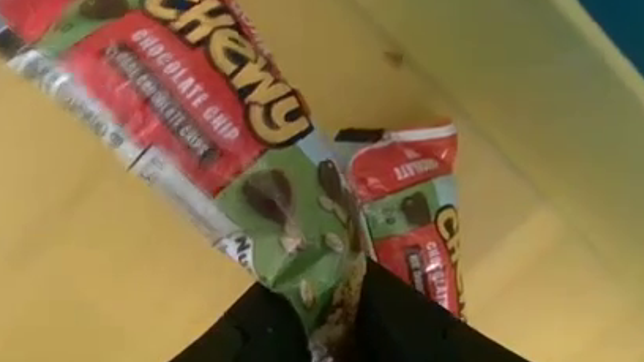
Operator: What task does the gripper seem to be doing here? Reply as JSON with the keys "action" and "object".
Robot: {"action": "picking up or placing", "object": "wrapped snack bar"}
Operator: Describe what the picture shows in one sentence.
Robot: Dark gripper fingers hold a red and green wrapped Chewy chocolate chip bar over a yellowish surface, with another similar bar lying behind it.
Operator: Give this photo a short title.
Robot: Gripper Holding a Chewy Bar
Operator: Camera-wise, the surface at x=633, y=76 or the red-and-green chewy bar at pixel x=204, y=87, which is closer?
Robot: The red-and-green chewy bar at pixel x=204, y=87 is closer to the camera.
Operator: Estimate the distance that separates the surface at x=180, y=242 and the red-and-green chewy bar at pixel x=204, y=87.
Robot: I'd say 70 mm.
